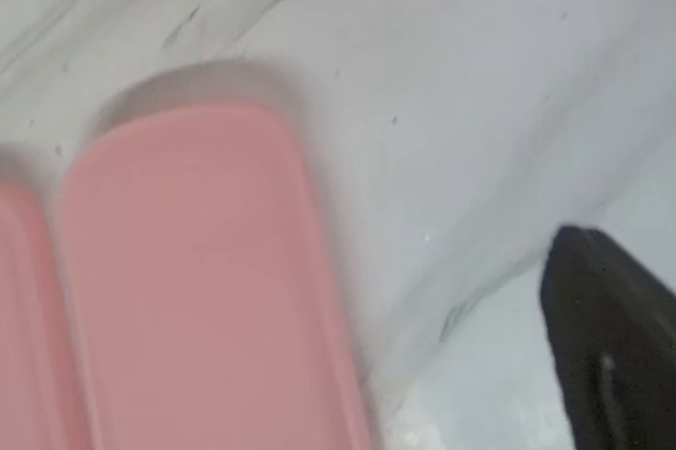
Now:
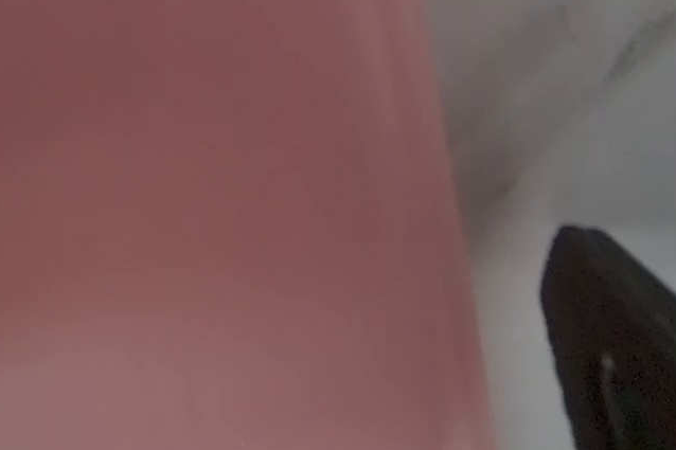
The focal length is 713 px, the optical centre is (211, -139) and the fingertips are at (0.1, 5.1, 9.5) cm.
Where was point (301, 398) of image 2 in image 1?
out of view
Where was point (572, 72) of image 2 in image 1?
[422, 333]
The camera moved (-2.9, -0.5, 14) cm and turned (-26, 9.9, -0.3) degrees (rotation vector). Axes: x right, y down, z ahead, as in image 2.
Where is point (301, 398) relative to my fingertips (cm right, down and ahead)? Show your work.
In image 1: out of view, so can't triangulate
Depth by eye ≈ 10.3 cm
Right of the camera ≈ 1.3 cm
Down from the camera ≈ 7.2 cm
From the fingertips = (right, down, depth) − fingertips = (1.3, 7.2, 10.3) − (0.1, 5.1, 9.5) = (1.2, 2.1, 0.8) cm
If I closed now, would that point be between the fingertips? no
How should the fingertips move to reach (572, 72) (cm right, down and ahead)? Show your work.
In image 1: (422, 333)
Lens distortion: small
Corrected for the turn = (422, 333) rotated by (26, -9.9, 0.3) degrees = (268, -52)
Disparity in x = 268 − 572 = -304 px
Pixels from centre = 268 − 211 = 57 px
Depth = (focal length × move right − pixels from centre × move ahead) ÷ disparity = (713 × (-2.9) − 57 × 14) ÷ (-304) = (-2067.7 − 798) ÷ (-304) = -2865.7 ÷ (-304) = 9.4 cm
Right of the camera ≈ 4.8 cm
Down from the camera ≈ 2.6 cm
From the fingertips = (right, down, depth) − fingertips = (4.8, 2.6, 9.4) − (0.1, 5.1, 9.5) = (4.7, -2.5, -0.1) cm
If I closed now, would that point be between the fingertips? no
